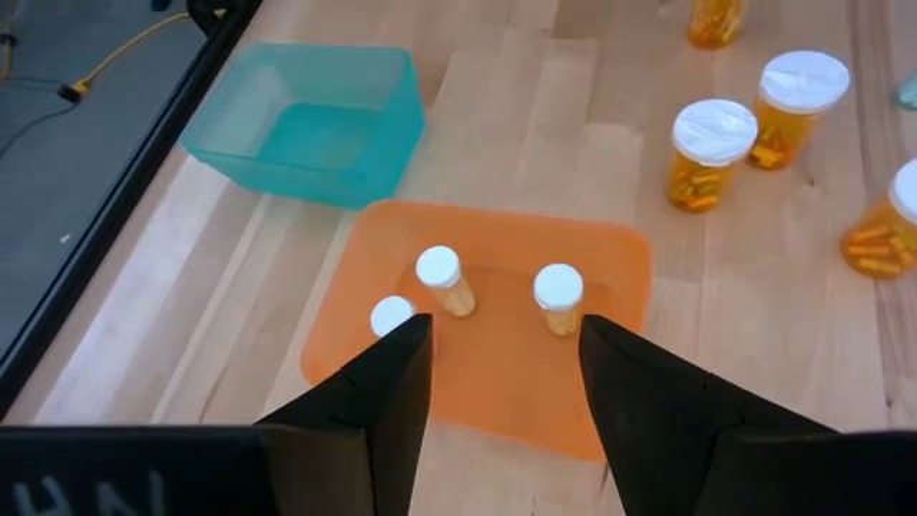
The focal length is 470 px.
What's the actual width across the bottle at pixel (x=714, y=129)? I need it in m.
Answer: 0.040 m
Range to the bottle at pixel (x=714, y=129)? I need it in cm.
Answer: 27.8 cm
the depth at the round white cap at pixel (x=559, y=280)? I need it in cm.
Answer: 25.9 cm
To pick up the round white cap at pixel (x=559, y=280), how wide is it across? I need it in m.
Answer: 0.026 m
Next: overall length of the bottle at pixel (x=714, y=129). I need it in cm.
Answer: 7.6 cm
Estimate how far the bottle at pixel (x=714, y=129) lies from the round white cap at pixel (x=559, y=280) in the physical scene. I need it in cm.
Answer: 13.4 cm
